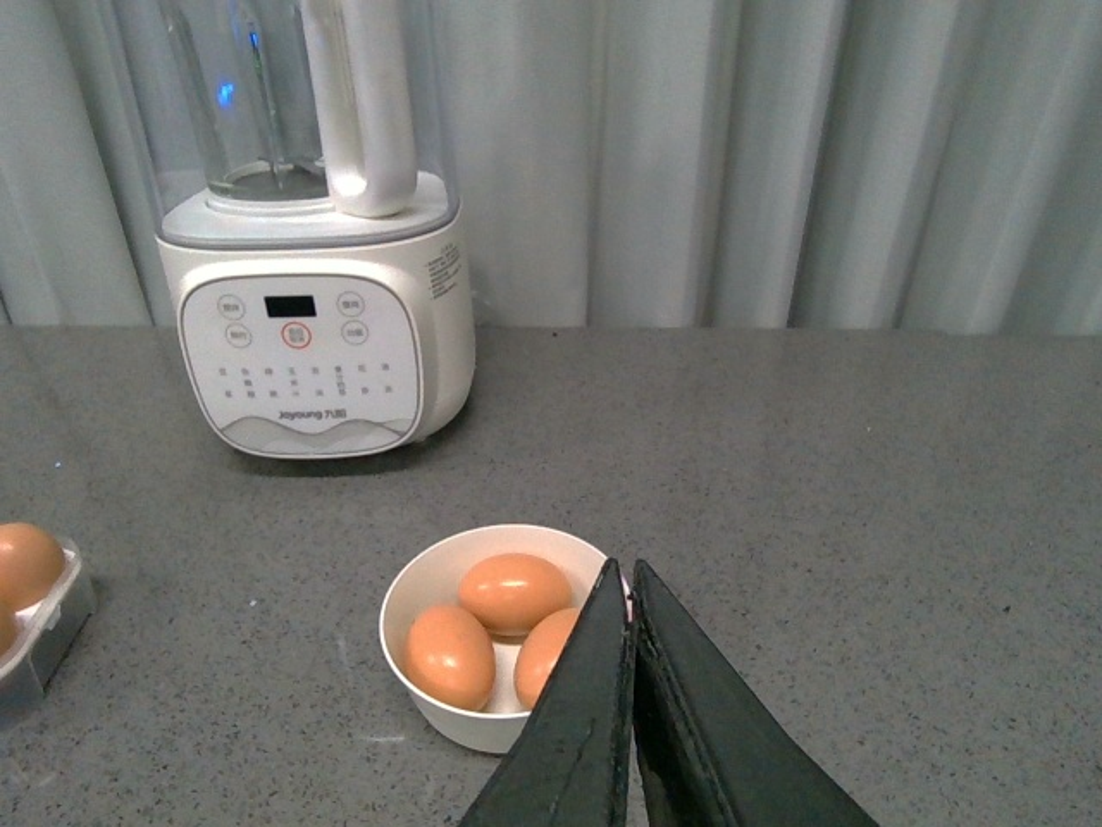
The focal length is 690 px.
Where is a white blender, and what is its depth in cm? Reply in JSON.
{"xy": [312, 245], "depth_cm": 41.4}
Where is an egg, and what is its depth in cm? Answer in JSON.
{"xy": [31, 559], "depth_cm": 34.5}
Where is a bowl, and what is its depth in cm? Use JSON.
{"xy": [426, 584], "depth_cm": 35.0}
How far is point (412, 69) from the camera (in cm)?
40.5
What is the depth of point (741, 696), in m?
0.073
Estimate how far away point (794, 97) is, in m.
0.617
